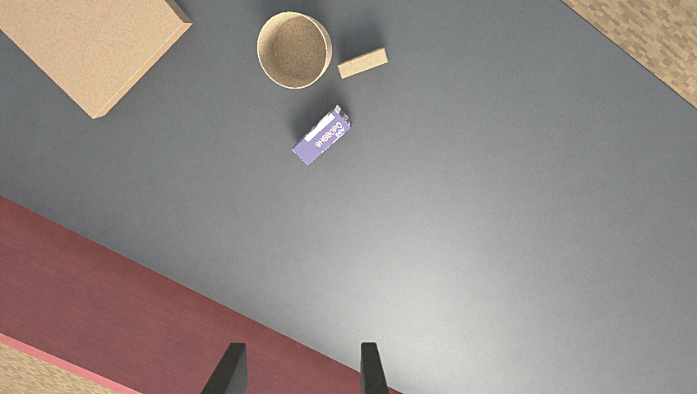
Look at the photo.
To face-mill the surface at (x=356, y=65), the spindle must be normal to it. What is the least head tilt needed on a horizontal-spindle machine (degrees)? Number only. 90
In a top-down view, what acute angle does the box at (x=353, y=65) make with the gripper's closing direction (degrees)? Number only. 20
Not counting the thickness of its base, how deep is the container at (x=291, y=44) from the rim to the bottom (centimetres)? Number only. 5.1
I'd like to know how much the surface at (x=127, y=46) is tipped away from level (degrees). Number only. 0
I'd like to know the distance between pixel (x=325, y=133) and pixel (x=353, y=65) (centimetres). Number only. 8.4
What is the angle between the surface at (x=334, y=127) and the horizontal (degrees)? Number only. 0
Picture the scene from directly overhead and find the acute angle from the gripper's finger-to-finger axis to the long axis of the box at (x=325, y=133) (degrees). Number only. 43
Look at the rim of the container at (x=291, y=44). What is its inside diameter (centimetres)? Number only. 7.0
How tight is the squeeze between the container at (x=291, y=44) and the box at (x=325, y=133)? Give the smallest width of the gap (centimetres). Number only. 3.8
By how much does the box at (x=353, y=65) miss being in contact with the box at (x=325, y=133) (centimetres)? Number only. 3.5
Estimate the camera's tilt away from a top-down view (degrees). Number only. 27
